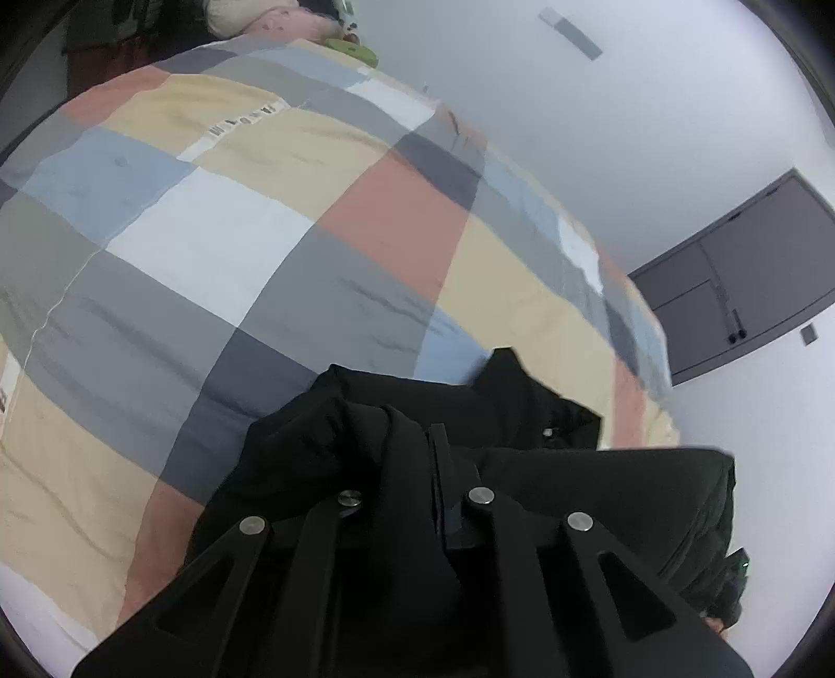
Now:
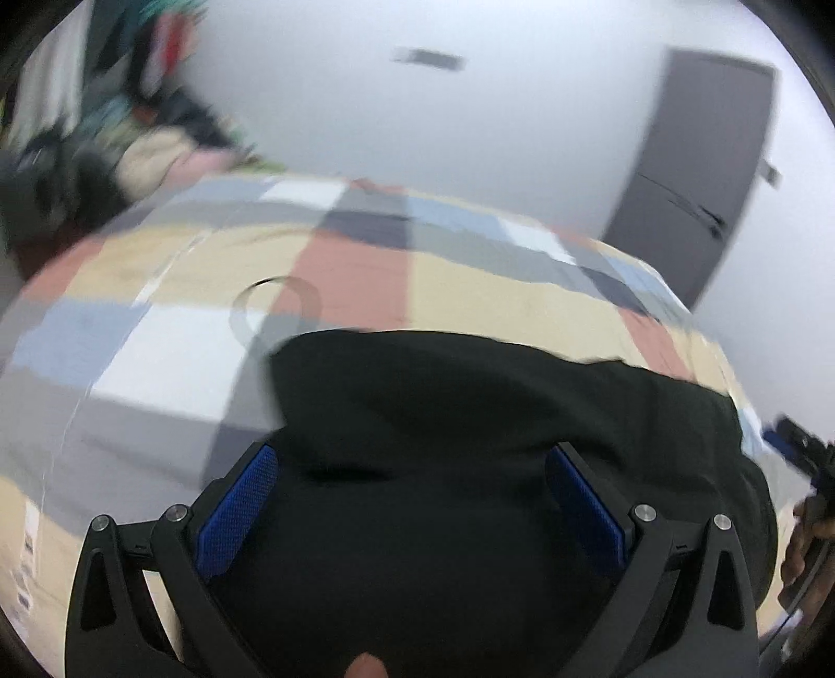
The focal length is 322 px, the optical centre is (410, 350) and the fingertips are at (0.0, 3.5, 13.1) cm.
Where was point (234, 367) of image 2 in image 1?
[265, 271]
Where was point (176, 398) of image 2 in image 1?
[196, 285]
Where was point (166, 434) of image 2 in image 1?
[177, 321]
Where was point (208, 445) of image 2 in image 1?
[219, 348]
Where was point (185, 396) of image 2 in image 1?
[206, 285]
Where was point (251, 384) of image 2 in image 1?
[277, 296]
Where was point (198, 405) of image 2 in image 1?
[218, 300]
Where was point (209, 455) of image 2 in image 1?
[217, 359]
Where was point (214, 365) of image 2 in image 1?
[245, 262]
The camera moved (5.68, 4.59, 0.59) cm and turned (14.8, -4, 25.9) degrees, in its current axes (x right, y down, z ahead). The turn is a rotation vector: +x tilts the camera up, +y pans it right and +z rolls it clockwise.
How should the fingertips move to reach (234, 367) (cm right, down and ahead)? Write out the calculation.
Same point in image 1: (265, 271)
Lens distortion: too large to triangulate
Depth by eye ≈ 30.3 cm
Right of the camera ≈ -18.5 cm
Down from the camera ≈ 1.8 cm
From the fingertips = (right, down, depth) - fingertips = (-18.5, 1.8, 30.3) - (0.0, 3.5, 13.1) = (-18.5, -1.7, 17.2) cm
If I closed now, would that point be between the fingertips? no
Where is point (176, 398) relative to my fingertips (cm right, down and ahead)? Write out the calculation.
Same point in image 1: (196, 285)
Lens distortion: too large to triangulate
Depth by eye ≈ 25.4 cm
Right of the camera ≈ -23.2 cm
Down from the camera ≈ 4.8 cm
From the fingertips = (right, down, depth) - fingertips = (-23.2, 4.8, 25.4) - (0.0, 3.5, 13.1) = (-23.2, 1.3, 12.3) cm
If I closed now, would that point be between the fingertips? no
